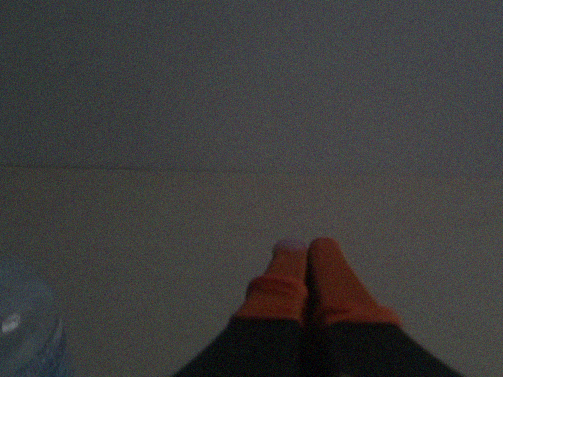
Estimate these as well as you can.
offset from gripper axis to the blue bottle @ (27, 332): 16 centimeters to the left, 12 centimeters down
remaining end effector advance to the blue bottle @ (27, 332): 12 centimeters
